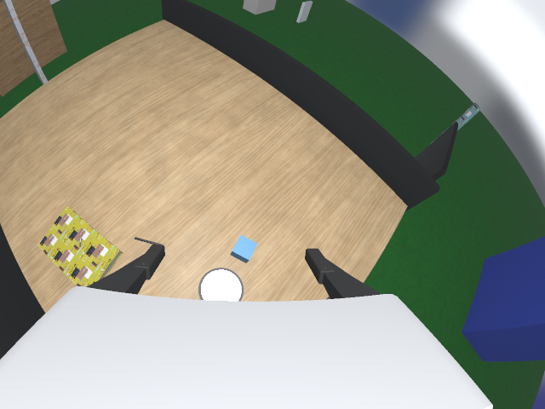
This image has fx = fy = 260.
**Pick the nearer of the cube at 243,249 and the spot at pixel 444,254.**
The cube at 243,249

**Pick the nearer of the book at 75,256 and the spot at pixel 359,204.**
The book at 75,256

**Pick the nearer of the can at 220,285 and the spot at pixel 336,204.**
The can at 220,285

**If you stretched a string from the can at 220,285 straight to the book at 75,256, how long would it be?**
32 centimetres

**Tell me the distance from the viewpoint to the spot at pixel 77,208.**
47 centimetres

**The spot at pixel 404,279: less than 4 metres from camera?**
Yes

